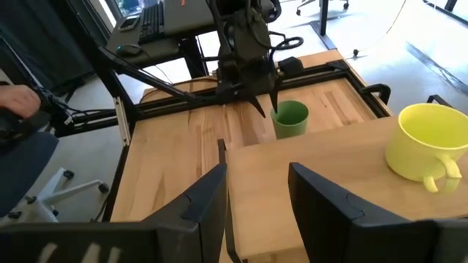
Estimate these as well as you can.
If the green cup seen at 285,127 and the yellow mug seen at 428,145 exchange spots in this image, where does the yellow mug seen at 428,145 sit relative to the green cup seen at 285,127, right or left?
Left
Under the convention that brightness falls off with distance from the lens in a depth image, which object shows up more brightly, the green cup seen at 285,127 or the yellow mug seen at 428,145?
The yellow mug
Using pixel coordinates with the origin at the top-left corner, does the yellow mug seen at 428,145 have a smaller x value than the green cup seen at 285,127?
No
